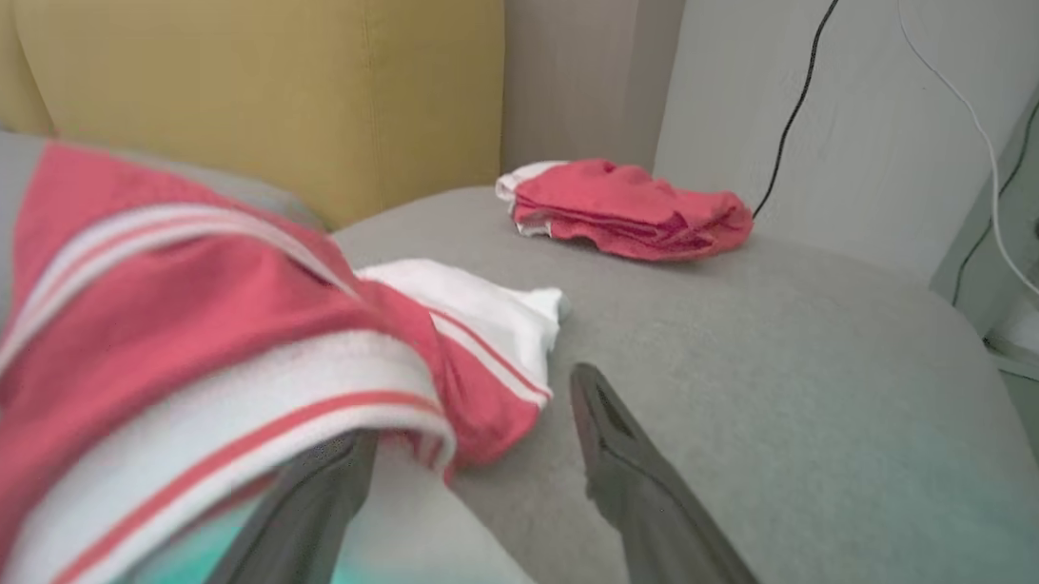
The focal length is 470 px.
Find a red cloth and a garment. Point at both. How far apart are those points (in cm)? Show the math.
Red cloth: at (646, 220), depth ≈ 30.9 cm
Garment: at (197, 329), depth ≈ 9.1 cm
Offset in the image plane ≈ 18.6 cm
Depth offset = 30.9 - 9.1 = 21.8 cm
Straight-line distance = √(offset in the image plane² + depth offset²) = √(18.6² + 21.8²) = 28.7 cm
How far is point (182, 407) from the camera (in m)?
0.08
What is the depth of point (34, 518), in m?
0.07
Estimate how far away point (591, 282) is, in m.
0.30
